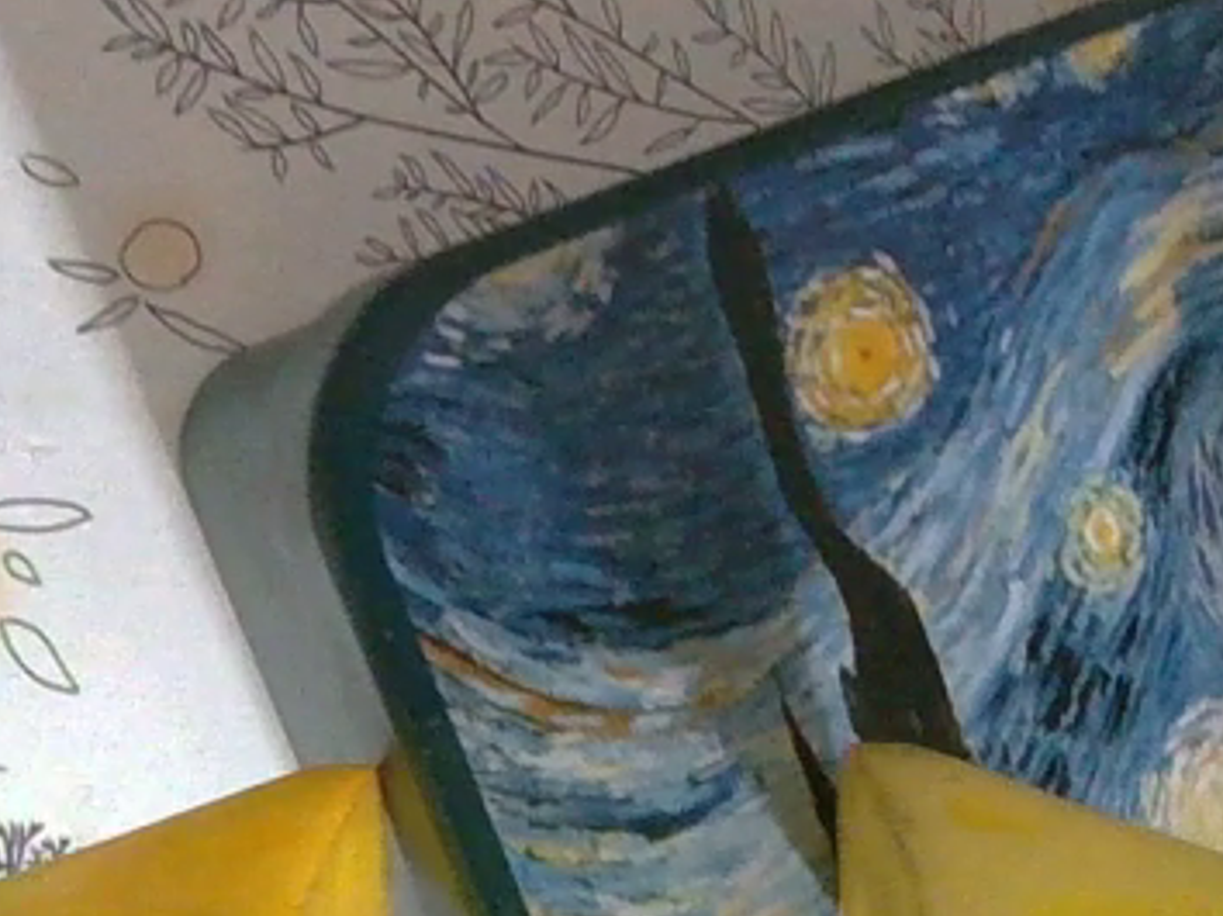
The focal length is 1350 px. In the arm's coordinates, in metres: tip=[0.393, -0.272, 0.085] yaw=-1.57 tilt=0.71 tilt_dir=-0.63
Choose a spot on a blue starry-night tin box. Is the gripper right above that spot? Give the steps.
Blue starry-night tin box: at (1214, 330)
Going straight down, the gripper lands at: (611, 823)
Gap right in the image ~ 0.052 m
Gap up in the image ~ 0.035 m
Image right, in the arm's axes = (cos(yaw), sin(yaw)) = (cos(-1.57), sin(-1.57)) = (0.001, -1.000)
Image up, in the arm's axes = (-sin(yaw), cos(yaw)) = (1.000, 0.001)
Move = gap right * image right + gap up * image up = 0.052 * (0.001, -1.000) + 0.035 * (1.000, 0.001) = (0.035, -0.052) m
Goal = tip + move = (0.393, -0.272) + (0.035, -0.052) = (0.428, -0.324) m
Distance to move = sqrt(0.035**2 + (-0.052)**2) = 0.063 m
Lined up (within 0.02 m)? 0.063 >= 0.02, so no
